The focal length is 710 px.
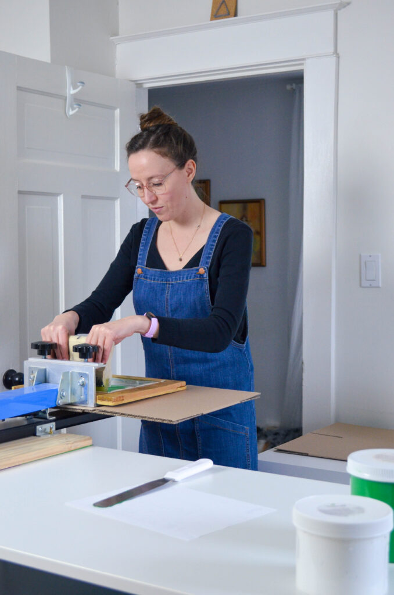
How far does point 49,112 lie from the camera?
261 centimetres

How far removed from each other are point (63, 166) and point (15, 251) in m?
0.43

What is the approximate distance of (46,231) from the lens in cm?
262

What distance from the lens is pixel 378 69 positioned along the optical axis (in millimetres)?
2551

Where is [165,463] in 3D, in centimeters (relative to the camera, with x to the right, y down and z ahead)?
(-6, 32, 136)

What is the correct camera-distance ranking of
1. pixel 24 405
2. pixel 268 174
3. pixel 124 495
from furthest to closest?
pixel 268 174 → pixel 24 405 → pixel 124 495

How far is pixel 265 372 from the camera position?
16.0 feet

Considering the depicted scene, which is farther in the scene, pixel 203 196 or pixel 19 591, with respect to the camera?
pixel 203 196

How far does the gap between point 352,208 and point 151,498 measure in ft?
5.81

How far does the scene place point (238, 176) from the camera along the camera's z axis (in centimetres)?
490

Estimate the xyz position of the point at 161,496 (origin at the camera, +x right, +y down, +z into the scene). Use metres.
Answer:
(-0.06, 0.32, 1.15)

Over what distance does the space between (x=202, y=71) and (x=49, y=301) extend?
113 centimetres

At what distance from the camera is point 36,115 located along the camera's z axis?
2549 millimetres

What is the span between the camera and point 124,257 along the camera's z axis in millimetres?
2012

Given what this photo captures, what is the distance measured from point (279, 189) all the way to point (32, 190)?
8.31ft

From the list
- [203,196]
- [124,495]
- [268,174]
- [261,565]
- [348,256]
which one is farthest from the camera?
[268,174]

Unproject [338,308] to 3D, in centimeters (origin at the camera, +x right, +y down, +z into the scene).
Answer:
(54, 4, 270)

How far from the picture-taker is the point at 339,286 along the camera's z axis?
106 inches

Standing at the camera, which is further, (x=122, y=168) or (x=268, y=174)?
(x=268, y=174)

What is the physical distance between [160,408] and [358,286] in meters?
1.41

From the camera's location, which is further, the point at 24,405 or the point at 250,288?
the point at 250,288

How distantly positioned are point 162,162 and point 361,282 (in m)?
1.11

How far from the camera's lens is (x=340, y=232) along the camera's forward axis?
2.69m
